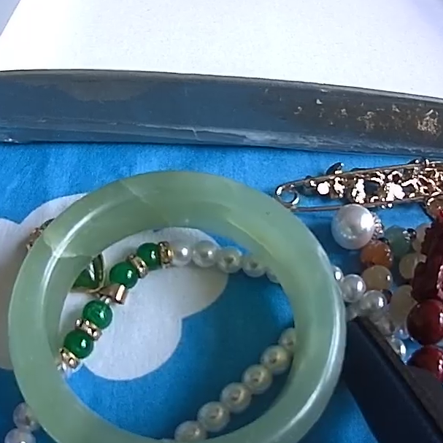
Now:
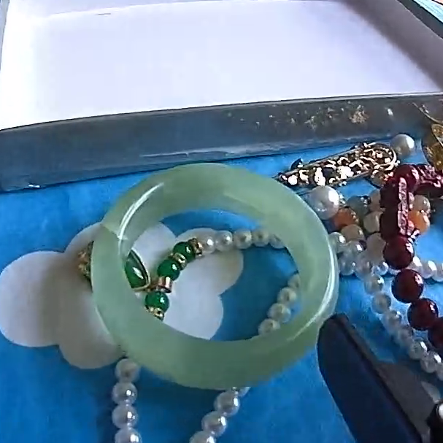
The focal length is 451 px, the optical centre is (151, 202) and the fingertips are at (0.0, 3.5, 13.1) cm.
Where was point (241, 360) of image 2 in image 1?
out of view
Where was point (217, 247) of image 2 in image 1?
[193, 259]
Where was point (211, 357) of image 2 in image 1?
out of view
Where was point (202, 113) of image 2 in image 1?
[234, 84]
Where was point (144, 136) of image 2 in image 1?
[154, 101]
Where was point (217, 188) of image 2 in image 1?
[205, 205]
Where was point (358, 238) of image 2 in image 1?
[383, 287]
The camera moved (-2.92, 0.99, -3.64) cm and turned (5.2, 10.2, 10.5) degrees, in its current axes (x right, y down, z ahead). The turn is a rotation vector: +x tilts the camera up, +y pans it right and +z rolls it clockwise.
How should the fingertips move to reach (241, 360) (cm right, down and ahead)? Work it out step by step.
Match in image 1: out of view, so can't triangulate
Estimated depth ~ 11.4 cm
Right of the camera ~ 2.4 cm
Down from the camera ~ 4.3 cm
Offset = (right, down, depth) - fingertips = (2.4, 4.3, 11.4) - (0.0, 3.5, 13.1) = (2.4, 0.8, -1.7) cm
Is that point where the fingertips would close? maybe
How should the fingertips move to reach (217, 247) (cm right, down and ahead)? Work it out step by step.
Match in image 1: (193, 259)
Lens distortion: small
Corrected for the turn = (193, 259) rotated by (-5.2, -10.2, -10.5) degrees = (127, 299)
Parallax in x = 127 - 217 = -90 px
Pixels from centre = 127 - 151 = -24 px
Depth = (focal length * move right - pixels from centre * move ahead) / parallax = (451 * (-2.92) - (-24) * (-3.64)) / (-90) = (-1316.92 - 87.36) / (-90) = -1404.28 / (-90) = 15.6 cm
Right of the camera = (x - centre x) * depth / focal length = (217 - 151) * 15.6 / 451 = 2.3 cm
Down from the camera = (y - centre y) * depth / focal length = (247 - 202) * 15.6 / 451 = 1.6 cm
Offset = (right, down, depth) - fingertips = (2.3, 1.6, 15.6) - (0.0, 3.5, 13.1) = (2.3, -1.9, 2.5) cm
Is that point where the fingertips would close? no
